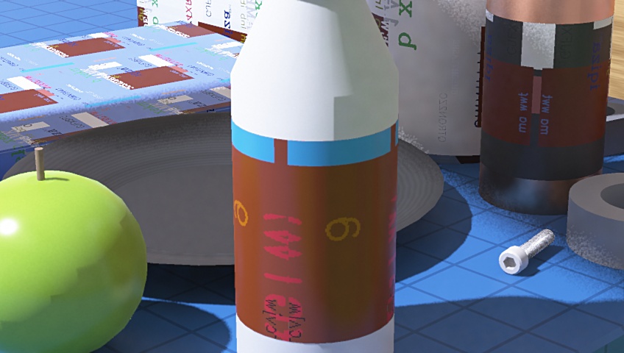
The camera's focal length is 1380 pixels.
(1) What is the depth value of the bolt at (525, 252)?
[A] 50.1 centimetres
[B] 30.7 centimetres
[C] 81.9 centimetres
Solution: A
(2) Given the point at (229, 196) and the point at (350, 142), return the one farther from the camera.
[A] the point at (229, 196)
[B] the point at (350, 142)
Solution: A
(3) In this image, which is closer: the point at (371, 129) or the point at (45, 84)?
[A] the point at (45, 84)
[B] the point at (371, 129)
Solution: B
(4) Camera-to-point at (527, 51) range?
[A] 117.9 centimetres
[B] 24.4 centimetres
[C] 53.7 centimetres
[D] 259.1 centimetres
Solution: C
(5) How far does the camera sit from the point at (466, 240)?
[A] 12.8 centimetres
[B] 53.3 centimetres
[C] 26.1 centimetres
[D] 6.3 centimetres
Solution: B
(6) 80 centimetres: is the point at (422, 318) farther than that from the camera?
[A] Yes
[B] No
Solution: B
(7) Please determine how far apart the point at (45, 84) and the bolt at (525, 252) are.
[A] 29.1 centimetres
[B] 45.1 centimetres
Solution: A
